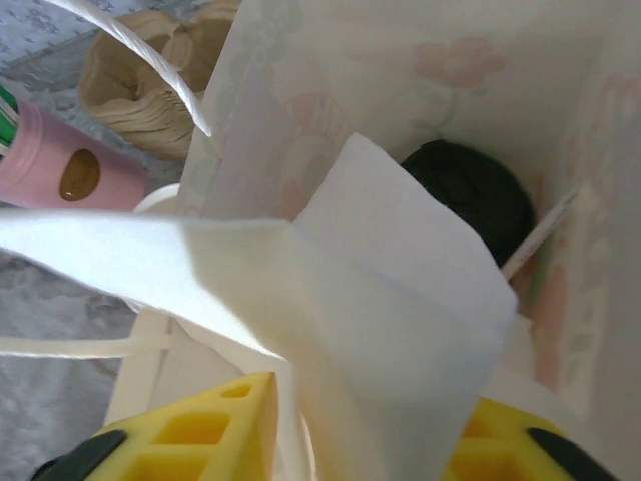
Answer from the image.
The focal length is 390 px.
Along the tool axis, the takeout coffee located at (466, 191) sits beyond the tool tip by 131 mm.
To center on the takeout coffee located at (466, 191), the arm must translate right.
